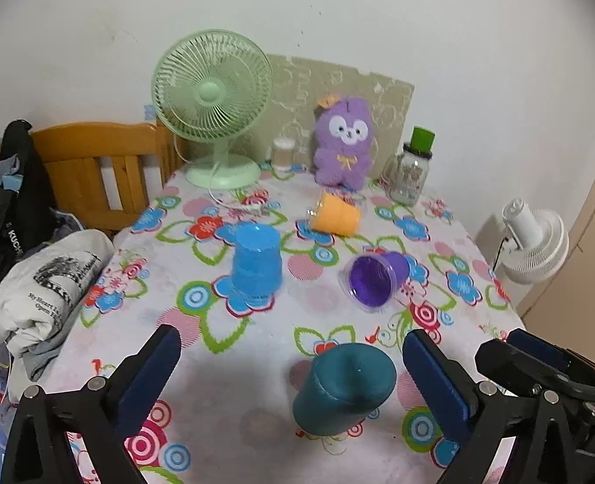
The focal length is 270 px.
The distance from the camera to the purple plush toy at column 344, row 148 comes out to 0.569 m.
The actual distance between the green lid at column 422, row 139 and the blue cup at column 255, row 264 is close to 0.462 m.
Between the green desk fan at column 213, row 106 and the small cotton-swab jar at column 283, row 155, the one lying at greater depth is the small cotton-swab jar.
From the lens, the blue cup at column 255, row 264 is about 0.303 m away.
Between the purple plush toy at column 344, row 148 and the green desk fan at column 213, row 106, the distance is 0.300 m.
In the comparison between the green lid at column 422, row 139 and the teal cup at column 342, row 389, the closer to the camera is the teal cup.
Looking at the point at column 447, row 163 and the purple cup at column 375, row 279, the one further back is the point at column 447, row 163.
